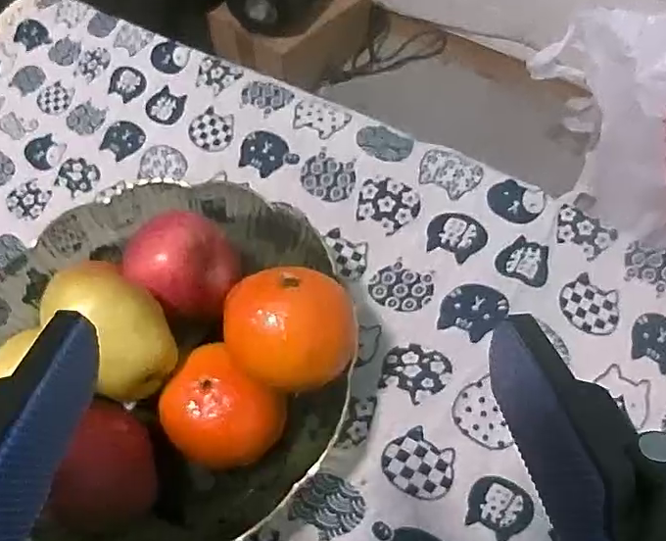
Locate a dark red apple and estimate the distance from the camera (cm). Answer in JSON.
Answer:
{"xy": [110, 464], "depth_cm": 27.4}

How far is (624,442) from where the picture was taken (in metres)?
0.083

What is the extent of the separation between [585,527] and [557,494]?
0.012 metres

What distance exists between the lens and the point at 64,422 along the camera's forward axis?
10.0cm

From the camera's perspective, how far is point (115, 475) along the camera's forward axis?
27.5 centimetres

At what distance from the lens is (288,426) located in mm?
325

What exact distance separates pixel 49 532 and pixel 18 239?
24.8cm

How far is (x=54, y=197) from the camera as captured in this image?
0.445 meters

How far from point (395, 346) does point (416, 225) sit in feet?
0.277

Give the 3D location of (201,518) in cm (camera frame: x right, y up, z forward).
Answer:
(-7.0, -14.1, 31.4)

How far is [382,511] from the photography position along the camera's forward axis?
29.2 cm

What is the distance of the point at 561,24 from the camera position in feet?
2.642

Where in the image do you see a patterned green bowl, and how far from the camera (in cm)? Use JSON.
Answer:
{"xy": [321, 438], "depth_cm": 29.3}

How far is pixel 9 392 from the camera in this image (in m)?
0.088

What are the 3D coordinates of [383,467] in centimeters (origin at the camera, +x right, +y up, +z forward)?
(2.7, -10.3, 30.3)

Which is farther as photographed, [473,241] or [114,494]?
[473,241]

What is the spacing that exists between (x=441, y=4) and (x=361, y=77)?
0.183 m

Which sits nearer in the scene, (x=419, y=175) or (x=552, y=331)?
(x=552, y=331)

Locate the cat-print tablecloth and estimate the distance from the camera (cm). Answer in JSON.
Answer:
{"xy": [662, 416], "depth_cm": 31.4}

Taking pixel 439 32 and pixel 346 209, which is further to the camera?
pixel 439 32
